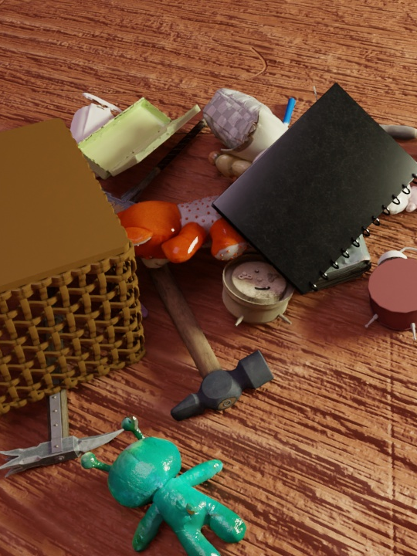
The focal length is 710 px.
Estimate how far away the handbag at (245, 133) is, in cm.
106.2
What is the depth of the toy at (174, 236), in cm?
94.2
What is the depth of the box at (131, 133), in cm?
110.6
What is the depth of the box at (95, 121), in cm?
116.3
